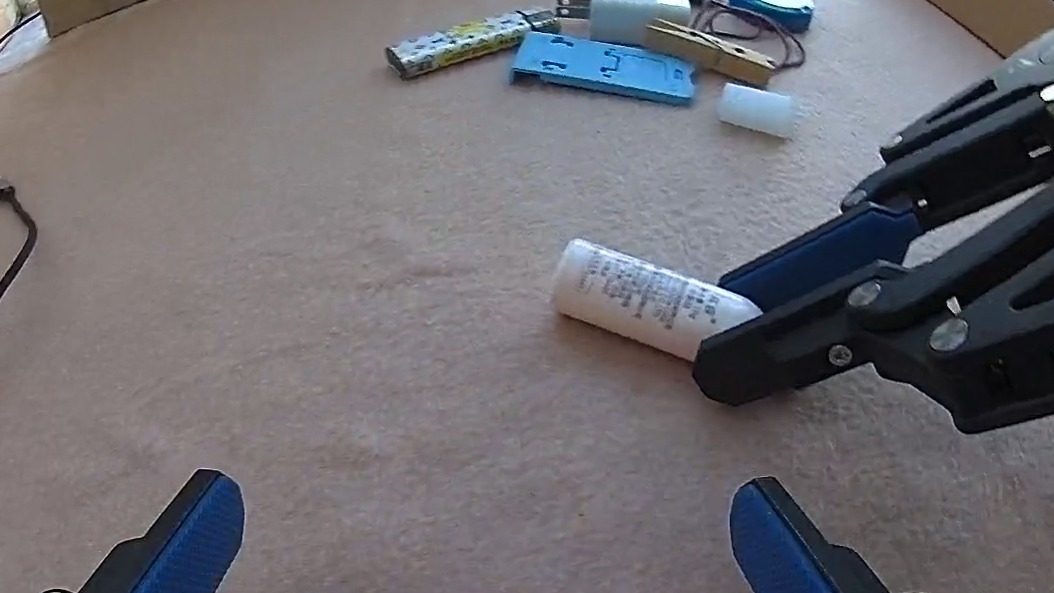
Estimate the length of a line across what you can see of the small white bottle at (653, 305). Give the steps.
Real size ≈ 2.0 cm
Endpoints: (640, 342), (666, 270)
Size in pixels = √((666 - 640)² + (342 - 270)²) = 77 px
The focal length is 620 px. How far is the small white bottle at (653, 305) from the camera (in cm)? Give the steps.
Distance from the camera = focal length · real size / size in pixels = 620 · 2.0 / 77 = 16.1 cm
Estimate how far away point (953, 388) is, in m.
0.070
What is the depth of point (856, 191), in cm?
14.0
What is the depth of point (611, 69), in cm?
24.3
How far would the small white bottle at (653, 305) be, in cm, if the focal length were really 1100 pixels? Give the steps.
Distance from the camera = focal length · real size / size in pixels = 1100 · 2.0 / 77 = 28.6 cm
